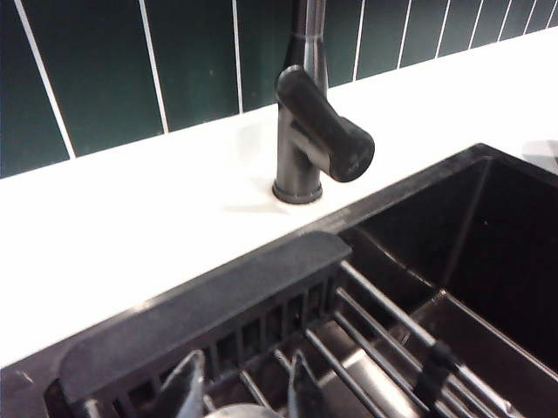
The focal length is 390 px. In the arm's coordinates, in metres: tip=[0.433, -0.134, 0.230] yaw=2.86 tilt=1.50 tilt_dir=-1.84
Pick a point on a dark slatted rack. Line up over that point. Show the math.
Dark slatted rack: pixel (208, 305)
Going straight down, the gripper lands: below the image
Error right in the image ≈ -0.052 m
Error up in the image ≈ 0.128 m
Image right, in the arm's axes = (cos(yaw), sin(yaw)) = (cos(2.86), sin(2.86)) = (-0.961, 0.278)
Image up, in the arm's axes = (-sin(yaw), cos(yaw)) = (-0.278, -0.961)
Move = error right · image right + error up · image up = -0.052 · (-0.961, 0.278) + 0.128 · (-0.278, -0.961) = (0.014, -0.137) m
New position = tip + move = (0.433, -0.134) + (0.014, -0.137) = (0.447, -0.271) m
Length of the move = √(0.014² + (-0.137)²) = 0.138 m
Lined up already (within 0.02 m)? 0.138 ≥ 0.02, so no
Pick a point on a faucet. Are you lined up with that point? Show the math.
Faucet: pixel (305, 147)
Going straight down, the gripper lands: below the image
Error right in the image ≈ 0.018 m
Error up in the image ≈ 0.229 m
Image right, in the arm's axes = (cos(yaw), sin(yaw)) = (cos(2.86), sin(2.86)) = (-0.961, 0.278)
Image up, in the arm's axes = (-sin(yaw), cos(yaw)) = (-0.278, -0.961)
Move = error right · image right + error up · image up = 0.018 · (-0.961, 0.278) + 0.229 · (-0.278, -0.961) = (-0.081, -0.215) m
New position = tip + move = (0.433, -0.134) + (-0.081, -0.215) = (0.352, -0.349) m
Length of the move = √((-0.081)² + (-0.215)²) = 0.230 m
Lined up (within 0.02 m)? 0.230 ≥ 0.02, so no
